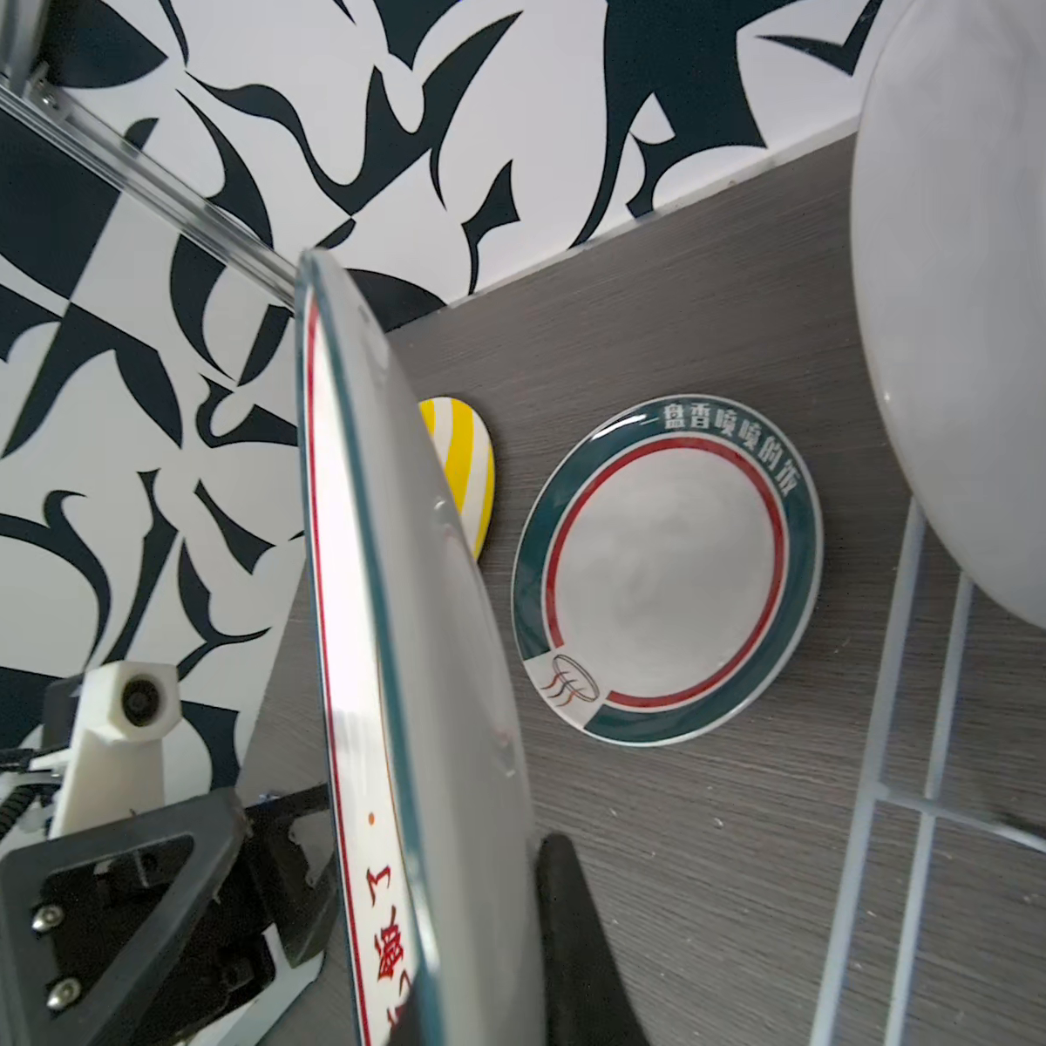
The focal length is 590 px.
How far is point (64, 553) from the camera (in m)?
0.583
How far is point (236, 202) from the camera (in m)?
0.653
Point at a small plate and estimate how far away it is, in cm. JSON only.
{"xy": [666, 575], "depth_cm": 35.6}
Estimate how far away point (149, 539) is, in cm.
63.6
